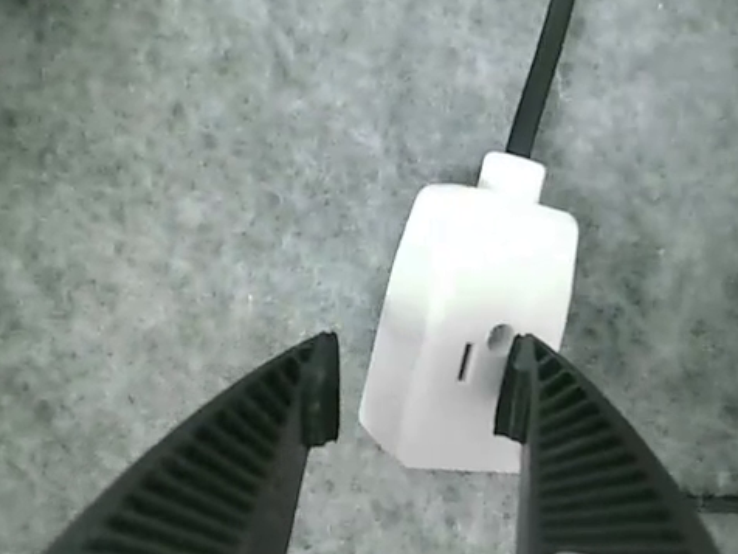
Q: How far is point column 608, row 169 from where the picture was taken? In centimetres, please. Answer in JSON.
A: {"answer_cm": 13.8}
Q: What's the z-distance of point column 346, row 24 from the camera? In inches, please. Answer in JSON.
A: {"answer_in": 5.4}
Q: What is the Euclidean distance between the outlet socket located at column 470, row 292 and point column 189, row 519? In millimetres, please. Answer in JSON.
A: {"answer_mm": 61}
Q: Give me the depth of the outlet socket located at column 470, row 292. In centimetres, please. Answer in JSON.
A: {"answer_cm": 12.5}
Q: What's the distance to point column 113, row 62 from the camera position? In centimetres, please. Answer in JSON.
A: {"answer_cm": 14.1}
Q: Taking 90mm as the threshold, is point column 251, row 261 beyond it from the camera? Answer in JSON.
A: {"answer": true}
